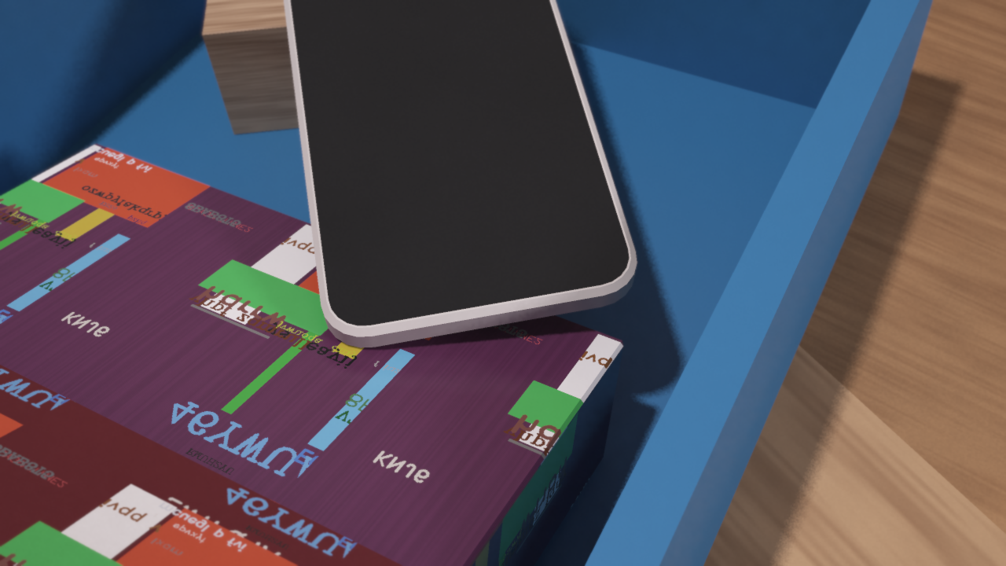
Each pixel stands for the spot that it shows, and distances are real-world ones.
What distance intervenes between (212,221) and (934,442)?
199 millimetres

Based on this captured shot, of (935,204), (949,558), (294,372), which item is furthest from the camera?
(935,204)

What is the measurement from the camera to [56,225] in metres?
0.278

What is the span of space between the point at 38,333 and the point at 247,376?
5.0 cm

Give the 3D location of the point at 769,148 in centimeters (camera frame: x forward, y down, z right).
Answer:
(35.2, -4.4, 8.7)

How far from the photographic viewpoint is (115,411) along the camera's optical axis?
0.225 metres

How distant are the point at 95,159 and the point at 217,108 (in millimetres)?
80

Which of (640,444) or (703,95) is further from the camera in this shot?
(703,95)

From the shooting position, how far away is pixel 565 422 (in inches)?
9.17

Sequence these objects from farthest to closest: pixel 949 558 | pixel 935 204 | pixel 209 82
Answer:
pixel 209 82, pixel 935 204, pixel 949 558

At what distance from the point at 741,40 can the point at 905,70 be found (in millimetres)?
57

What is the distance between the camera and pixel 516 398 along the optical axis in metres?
0.238

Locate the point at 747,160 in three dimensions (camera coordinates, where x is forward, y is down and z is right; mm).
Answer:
(349, -40, 80)

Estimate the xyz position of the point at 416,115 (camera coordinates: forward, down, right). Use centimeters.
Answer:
(27.5, -4.3, -2.2)

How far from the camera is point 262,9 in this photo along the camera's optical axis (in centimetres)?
34.4

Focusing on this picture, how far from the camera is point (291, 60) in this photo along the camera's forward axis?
0.288 meters

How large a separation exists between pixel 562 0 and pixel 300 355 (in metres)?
0.193

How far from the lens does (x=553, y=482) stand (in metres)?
0.239

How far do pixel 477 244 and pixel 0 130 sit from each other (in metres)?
0.181

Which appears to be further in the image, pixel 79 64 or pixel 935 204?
pixel 79 64

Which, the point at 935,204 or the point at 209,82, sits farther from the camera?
the point at 209,82

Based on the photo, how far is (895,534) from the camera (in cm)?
26.5

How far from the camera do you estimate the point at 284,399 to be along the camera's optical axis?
232 mm
